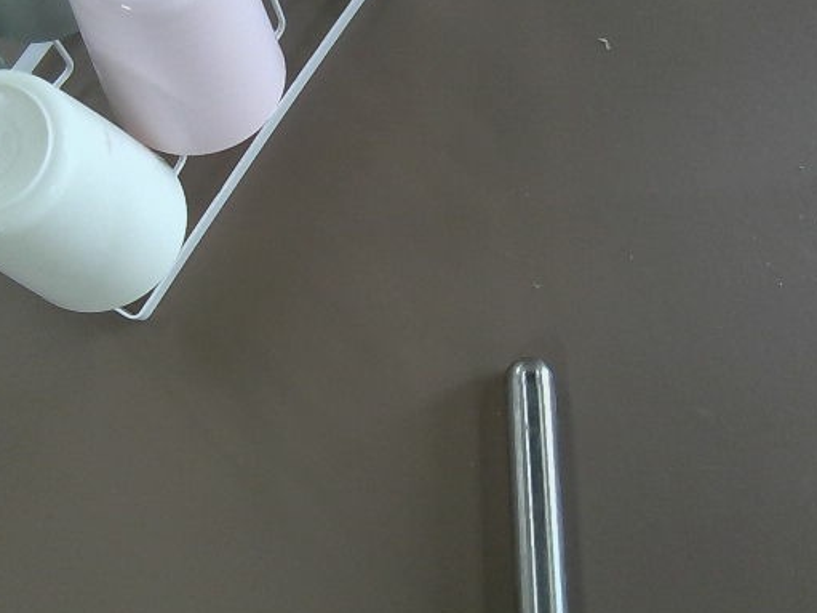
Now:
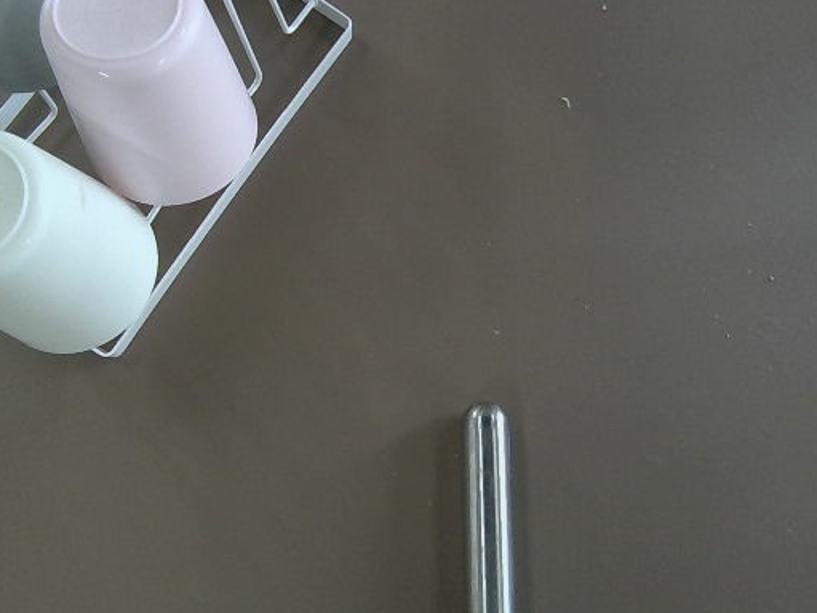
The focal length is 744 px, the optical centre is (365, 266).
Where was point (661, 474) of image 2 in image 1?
[712, 428]
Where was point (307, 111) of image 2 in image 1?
[333, 59]
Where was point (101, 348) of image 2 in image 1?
[127, 309]
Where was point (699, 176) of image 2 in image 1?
[747, 117]
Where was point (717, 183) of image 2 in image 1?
[766, 124]
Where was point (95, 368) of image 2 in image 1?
[122, 331]
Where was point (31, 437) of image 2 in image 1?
[59, 404]
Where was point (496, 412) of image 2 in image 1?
[540, 367]
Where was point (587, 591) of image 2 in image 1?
[637, 550]
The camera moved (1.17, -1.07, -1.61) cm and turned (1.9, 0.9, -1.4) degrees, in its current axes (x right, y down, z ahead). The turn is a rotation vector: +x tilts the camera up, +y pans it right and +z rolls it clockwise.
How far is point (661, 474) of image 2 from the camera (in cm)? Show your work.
In image 1: (712, 428)
Lens distortion: small
Corrected for the turn = (712, 428) rotated by (-1.9, -0.9, 1.4) degrees = (696, 461)
Shift in x = 696 − 661 = 35 px
Pixels from centre = 696 − 365 = 331 px
Depth = (focal length × move right − pixels from centre × move ahead) ÷ shift = (744 × 1.17 − 331 × (-1.61)) ÷ 35 = (870.48 − (-532.91)) ÷ 35 = 1403.39 ÷ 35 = 40.1 cm
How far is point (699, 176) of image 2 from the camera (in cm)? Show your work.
In image 1: (747, 117)
Lens distortion: small
Corrected for the turn = (747, 117) rotated by (-1.9, -0.9, 1.4) degrees = (733, 153)
Shift in x = 733 − 699 = 34 px
Pixels from centre = 733 − 365 = 368 px
Depth = (focal length × move right − pixels from centre × move ahead) ÷ shift = (744 × 1.17 − 368 × (-1.61)) ÷ 34 = (870.48 − (-592.48)) ÷ 34 = 1462.96 ÷ 34 = 43.0 cm
